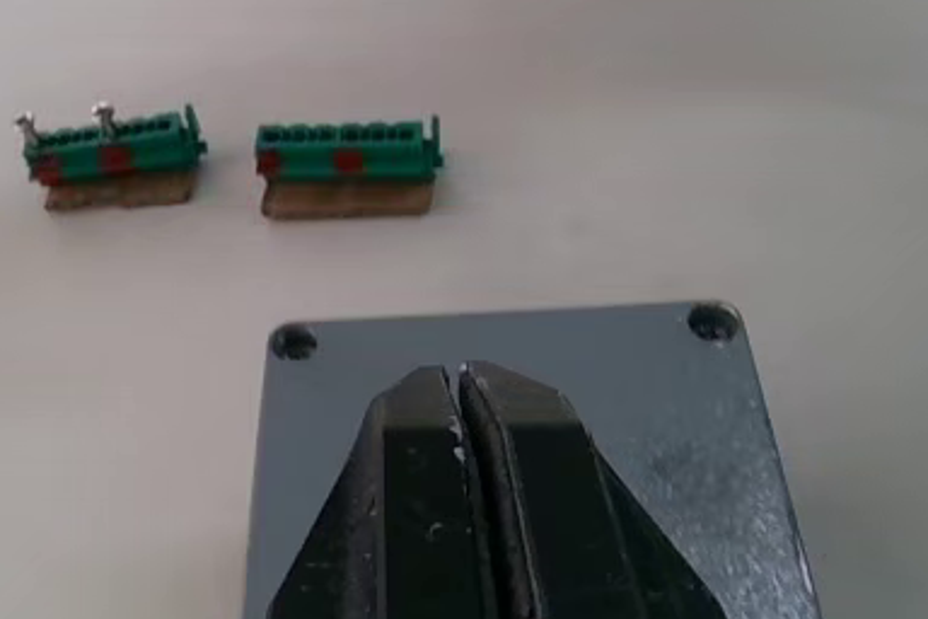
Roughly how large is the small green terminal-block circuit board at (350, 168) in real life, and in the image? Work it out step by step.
Real size ≈ 4.3 cm
Edge pixels: (259, 173), (440, 164)
Size in the image = √((440 - 259)² + (173 - 164)²) = 181 px
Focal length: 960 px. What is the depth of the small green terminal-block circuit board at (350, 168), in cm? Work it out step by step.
Distance from the camera = focal length · real size / size in the image = 960 · 4.3 / 181 = 22.8 cm
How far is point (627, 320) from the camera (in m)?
0.149
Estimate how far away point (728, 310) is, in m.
0.148
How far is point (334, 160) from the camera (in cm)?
22.5
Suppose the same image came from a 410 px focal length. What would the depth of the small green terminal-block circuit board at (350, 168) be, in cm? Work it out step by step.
Distance from the camera = focal length · real size / size in the image = 410 · 4.3 / 181 = 9.7 cm
